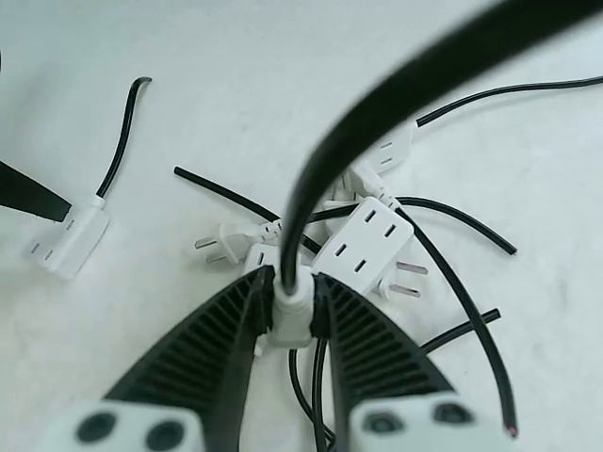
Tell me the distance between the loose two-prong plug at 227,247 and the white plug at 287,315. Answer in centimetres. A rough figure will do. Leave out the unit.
12
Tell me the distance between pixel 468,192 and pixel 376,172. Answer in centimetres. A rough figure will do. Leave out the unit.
5
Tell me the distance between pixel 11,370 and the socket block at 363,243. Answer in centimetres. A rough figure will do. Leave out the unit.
22
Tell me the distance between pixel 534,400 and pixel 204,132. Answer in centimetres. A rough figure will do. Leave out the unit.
25
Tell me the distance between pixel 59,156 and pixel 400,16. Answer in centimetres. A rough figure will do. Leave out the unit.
27
